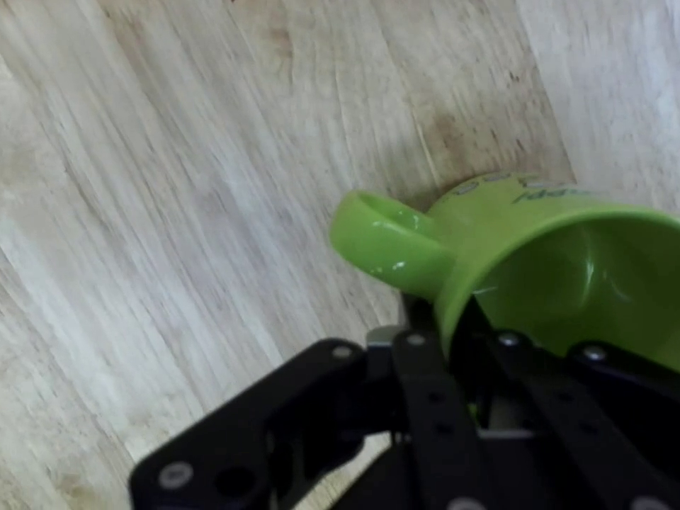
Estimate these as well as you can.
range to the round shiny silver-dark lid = No round shiny silver-dark lid visible.
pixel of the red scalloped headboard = Not in frame.
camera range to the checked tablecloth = Checked tablecloth not found.
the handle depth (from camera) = 15.4 centimetres.
